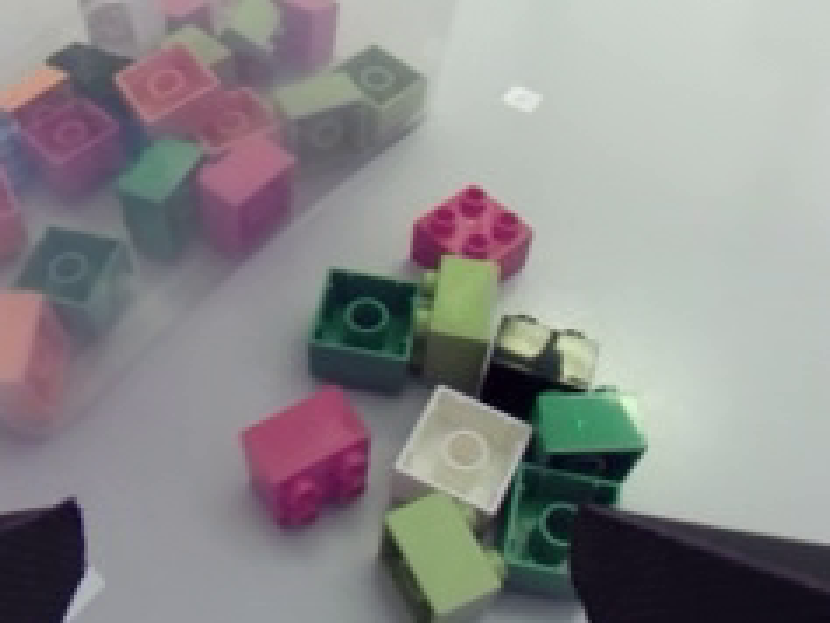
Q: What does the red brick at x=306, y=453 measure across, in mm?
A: I'd estimate 35 millimetres.
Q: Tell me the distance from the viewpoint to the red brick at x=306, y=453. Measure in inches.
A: I'd say 8 inches.
